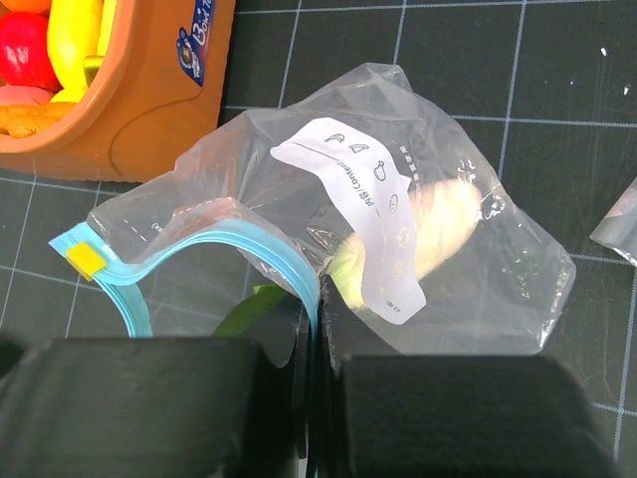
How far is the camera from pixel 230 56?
16.43 inches

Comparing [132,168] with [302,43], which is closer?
[132,168]

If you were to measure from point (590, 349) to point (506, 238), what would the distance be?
0.335 feet

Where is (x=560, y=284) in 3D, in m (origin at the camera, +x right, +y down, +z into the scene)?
(0.188, 0.036, 0.301)

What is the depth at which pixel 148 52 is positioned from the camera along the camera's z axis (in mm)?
271

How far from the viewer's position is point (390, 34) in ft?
1.210

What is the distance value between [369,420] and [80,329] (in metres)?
0.488

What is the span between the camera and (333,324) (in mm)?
94

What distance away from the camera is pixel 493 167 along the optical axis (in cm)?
32.6

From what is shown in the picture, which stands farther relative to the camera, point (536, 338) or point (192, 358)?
point (536, 338)

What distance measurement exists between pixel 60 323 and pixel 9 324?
3.08 inches

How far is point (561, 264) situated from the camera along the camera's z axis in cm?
30.3

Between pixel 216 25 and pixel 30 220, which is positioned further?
pixel 30 220

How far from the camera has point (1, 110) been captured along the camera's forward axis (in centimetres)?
29.4

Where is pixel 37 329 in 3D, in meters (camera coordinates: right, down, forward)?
(-0.326, 0.105, 0.445)

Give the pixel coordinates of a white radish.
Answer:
(450, 231)

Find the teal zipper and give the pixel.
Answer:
(204, 237)

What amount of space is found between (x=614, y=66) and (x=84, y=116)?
397mm

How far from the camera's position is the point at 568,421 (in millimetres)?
30
